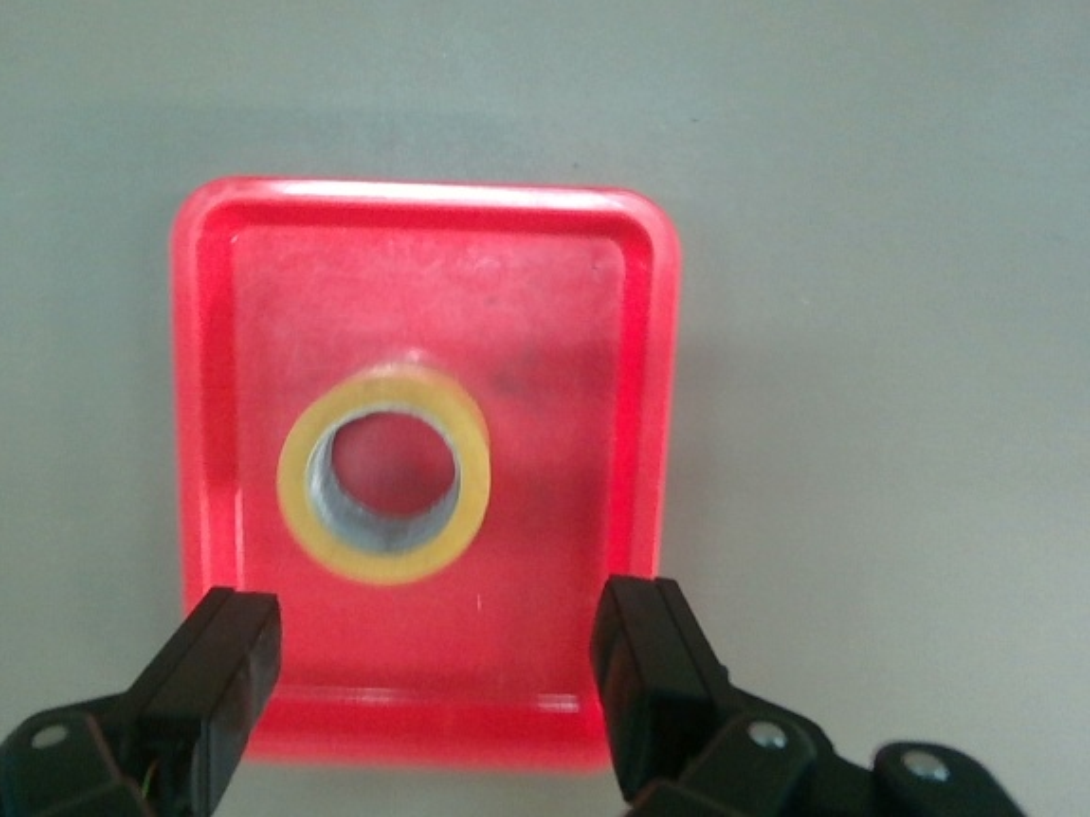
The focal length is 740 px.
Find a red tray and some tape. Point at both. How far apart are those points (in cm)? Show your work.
Red tray: at (560, 383), depth ≈ 42.0 cm
Tape: at (387, 565), depth ≈ 39.0 cm
Difference in the image plane ≈ 13.5 cm
Depth difference = 42.0 - 39.0 = 3.0 cm
Straight-line distance = √(difference in the image plane² + depth difference²) = √(13.5² + 3.0²) = 13.8 cm
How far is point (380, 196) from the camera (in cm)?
38.1
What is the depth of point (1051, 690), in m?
0.45
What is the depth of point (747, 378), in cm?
41.8
